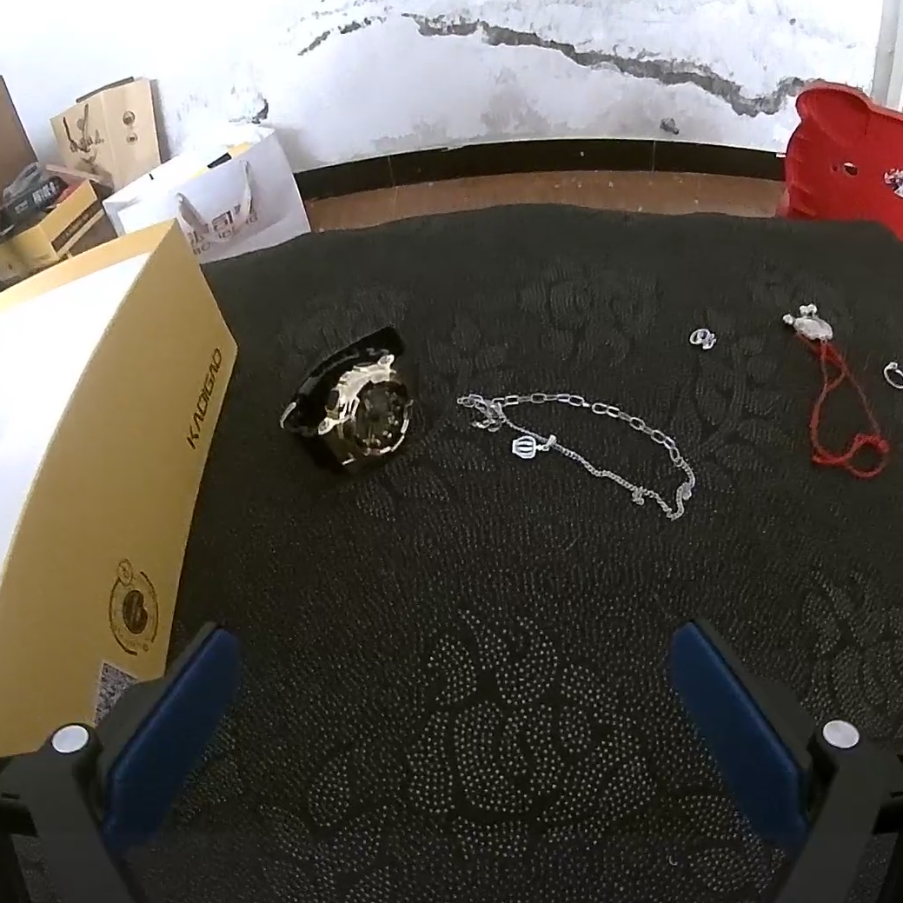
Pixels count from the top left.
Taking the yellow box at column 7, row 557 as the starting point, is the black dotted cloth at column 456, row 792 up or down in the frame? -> down
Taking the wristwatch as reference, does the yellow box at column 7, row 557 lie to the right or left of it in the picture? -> left
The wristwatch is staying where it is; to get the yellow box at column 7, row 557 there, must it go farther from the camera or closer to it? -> farther
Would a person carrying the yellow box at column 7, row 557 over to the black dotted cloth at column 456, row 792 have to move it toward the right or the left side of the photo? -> right
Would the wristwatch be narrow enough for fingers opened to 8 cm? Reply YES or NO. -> YES.
